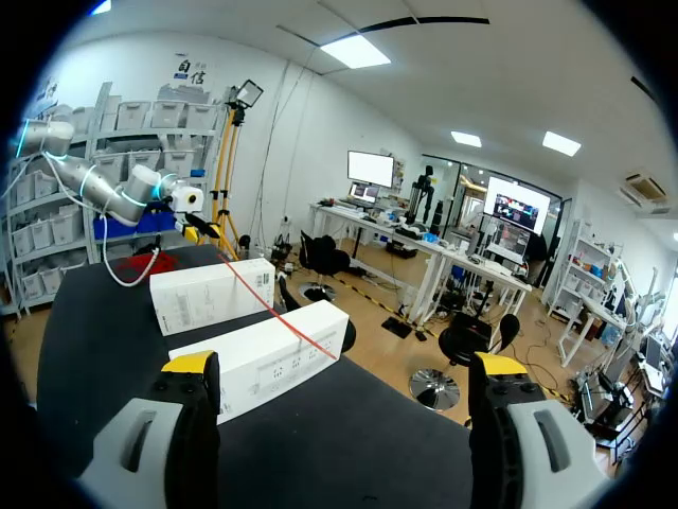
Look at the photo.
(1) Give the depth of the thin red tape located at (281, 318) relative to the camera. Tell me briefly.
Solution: Approximately 0.32m.
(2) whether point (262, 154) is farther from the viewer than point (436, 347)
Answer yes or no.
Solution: Yes.
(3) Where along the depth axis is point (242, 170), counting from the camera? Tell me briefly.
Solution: 2.28m.
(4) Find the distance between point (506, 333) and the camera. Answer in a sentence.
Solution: Its depth is about 0.89m.
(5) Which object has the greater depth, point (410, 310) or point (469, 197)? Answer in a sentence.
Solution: I'd go with point (469, 197).
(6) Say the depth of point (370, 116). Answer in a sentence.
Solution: Its depth is about 3.48m.
